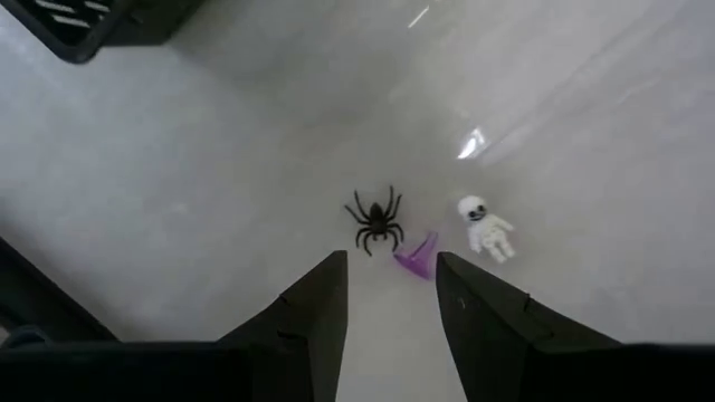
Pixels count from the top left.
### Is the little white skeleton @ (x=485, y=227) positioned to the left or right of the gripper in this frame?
right

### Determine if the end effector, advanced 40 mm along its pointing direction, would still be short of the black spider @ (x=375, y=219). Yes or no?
yes

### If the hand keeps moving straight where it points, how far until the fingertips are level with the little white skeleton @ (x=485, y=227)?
5.9 cm

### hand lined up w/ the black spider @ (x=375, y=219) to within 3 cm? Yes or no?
yes

